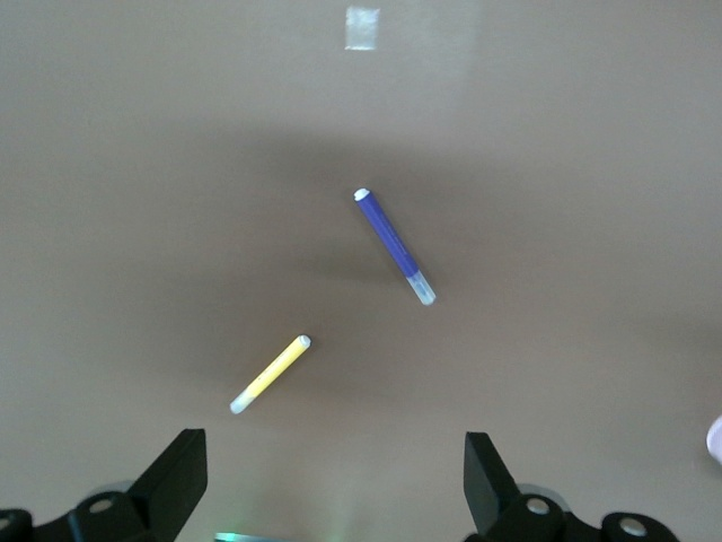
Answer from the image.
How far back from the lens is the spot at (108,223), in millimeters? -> Somewhere near 425 mm.
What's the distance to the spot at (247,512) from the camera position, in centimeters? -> Around 59.2 cm.
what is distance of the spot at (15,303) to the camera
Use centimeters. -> Depth: 46.4 cm.
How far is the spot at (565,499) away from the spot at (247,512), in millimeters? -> 423 mm or so.
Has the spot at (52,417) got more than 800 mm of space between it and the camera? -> no
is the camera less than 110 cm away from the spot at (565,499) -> yes
